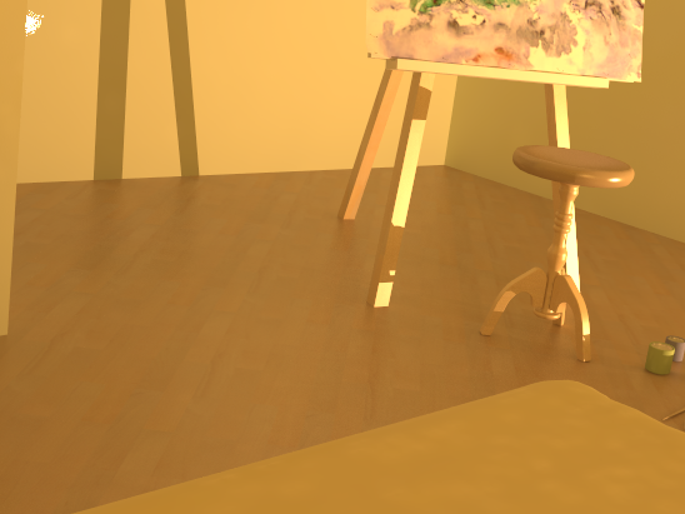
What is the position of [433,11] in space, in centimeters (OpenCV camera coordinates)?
(27, -73, 326)

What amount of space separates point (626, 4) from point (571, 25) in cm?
25

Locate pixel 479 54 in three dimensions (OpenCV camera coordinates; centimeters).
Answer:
(42, -62, 334)

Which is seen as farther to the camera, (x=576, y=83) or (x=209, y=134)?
(x=209, y=134)

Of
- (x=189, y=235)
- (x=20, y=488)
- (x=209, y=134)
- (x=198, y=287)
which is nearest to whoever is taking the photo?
(x=20, y=488)

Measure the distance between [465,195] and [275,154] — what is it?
34.8 inches

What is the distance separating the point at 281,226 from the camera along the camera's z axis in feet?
13.5

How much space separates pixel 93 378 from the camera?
8.57 feet

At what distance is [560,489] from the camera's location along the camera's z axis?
54.0 inches

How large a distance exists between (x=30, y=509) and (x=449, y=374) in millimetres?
1194

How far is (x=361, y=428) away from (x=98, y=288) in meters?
1.06

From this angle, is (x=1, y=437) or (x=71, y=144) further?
(x=71, y=144)

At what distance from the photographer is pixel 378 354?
297cm

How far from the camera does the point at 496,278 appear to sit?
150 inches

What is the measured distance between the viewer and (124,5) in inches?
170

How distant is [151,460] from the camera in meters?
2.25

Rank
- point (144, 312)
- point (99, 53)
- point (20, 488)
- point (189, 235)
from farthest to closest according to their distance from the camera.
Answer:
1. point (99, 53)
2. point (189, 235)
3. point (144, 312)
4. point (20, 488)

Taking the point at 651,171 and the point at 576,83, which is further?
the point at 651,171

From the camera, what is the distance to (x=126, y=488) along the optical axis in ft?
7.02

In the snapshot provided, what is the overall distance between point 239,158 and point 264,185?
0.73 feet

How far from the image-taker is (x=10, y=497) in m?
2.07

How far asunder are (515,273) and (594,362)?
842 mm

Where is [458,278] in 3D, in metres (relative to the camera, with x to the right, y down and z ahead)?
(0.39, 0.07, 3.76)
